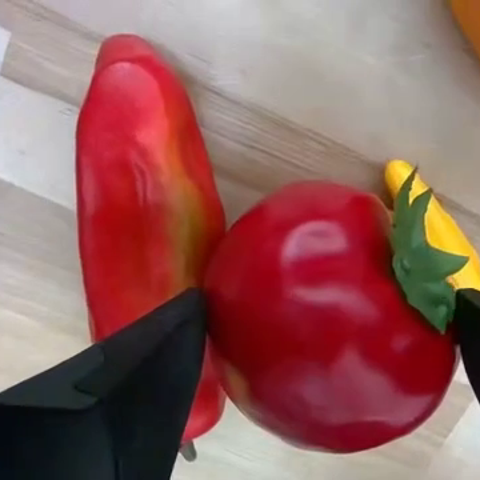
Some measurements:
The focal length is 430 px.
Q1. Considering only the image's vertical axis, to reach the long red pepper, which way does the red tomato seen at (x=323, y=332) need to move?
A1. up

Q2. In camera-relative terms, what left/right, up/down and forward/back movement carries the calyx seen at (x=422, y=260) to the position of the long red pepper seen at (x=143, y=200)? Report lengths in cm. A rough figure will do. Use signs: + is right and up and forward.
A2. (-7, +1, +2)

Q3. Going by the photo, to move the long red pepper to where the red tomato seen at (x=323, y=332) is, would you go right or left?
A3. right

